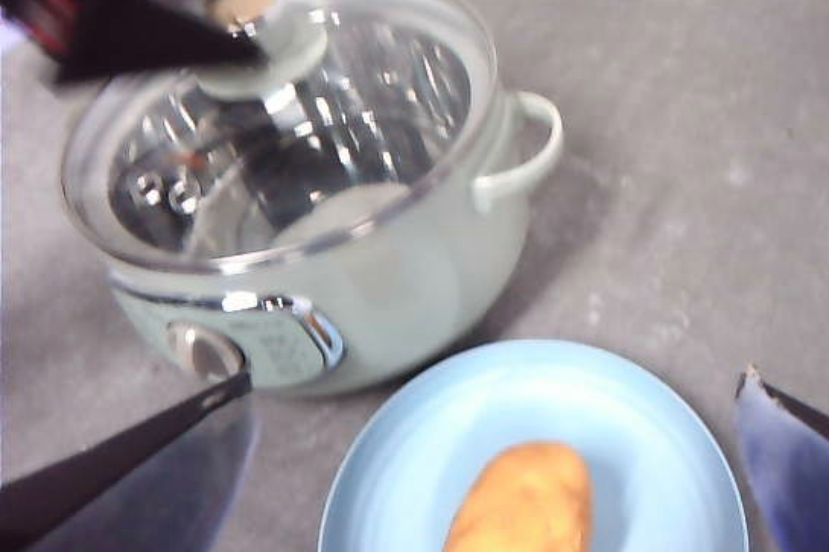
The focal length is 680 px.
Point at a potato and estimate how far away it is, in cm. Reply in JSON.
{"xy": [517, 520], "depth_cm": 29.1}
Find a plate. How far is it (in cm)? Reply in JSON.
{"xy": [653, 475], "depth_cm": 35.1}
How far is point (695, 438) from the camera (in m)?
0.35
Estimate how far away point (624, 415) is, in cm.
37.2
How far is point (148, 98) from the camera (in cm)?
40.1
